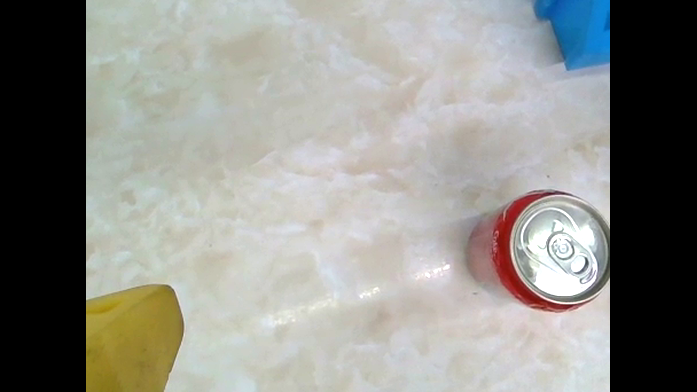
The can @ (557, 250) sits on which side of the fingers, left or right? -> right
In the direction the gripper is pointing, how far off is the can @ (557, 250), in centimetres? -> 11.3 centimeters
